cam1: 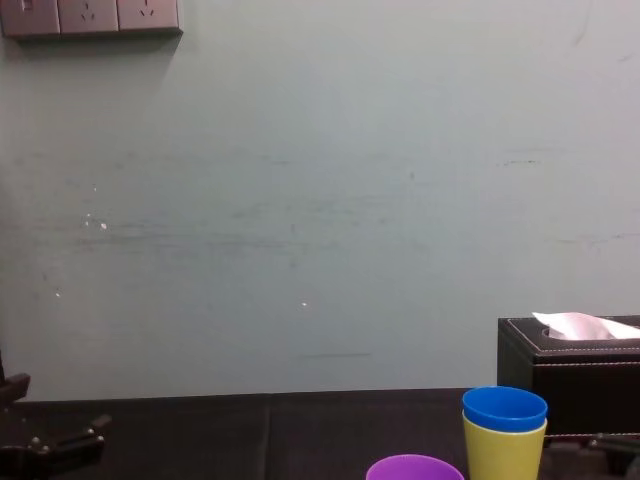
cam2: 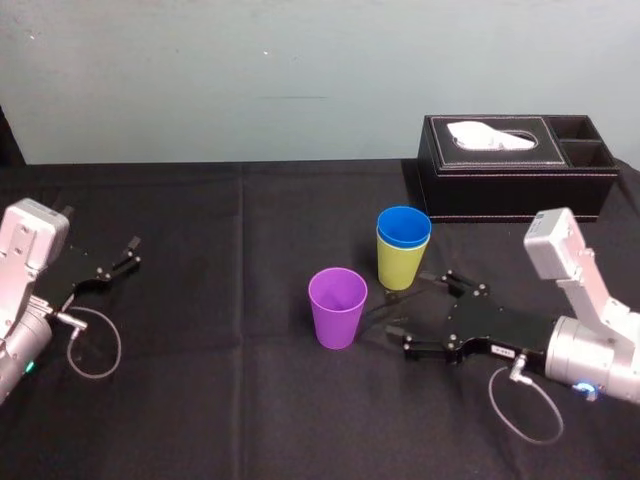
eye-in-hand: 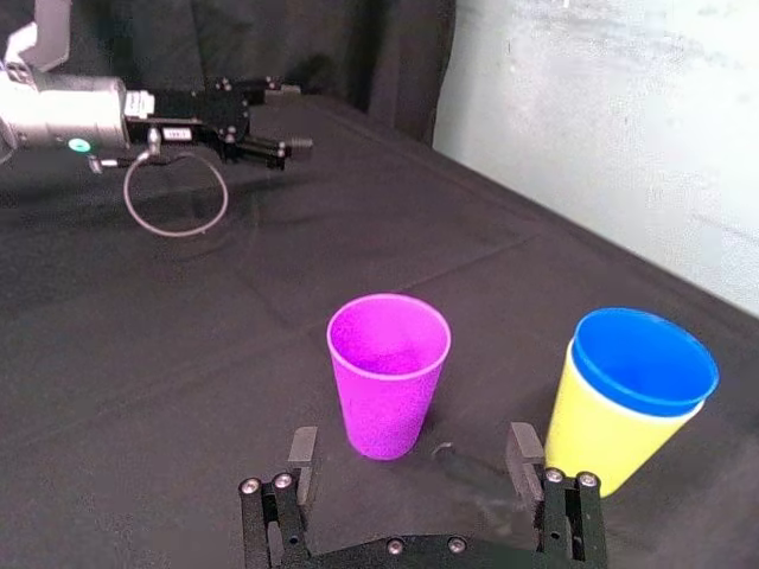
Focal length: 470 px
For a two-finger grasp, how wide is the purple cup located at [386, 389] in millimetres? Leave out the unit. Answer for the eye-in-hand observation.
58

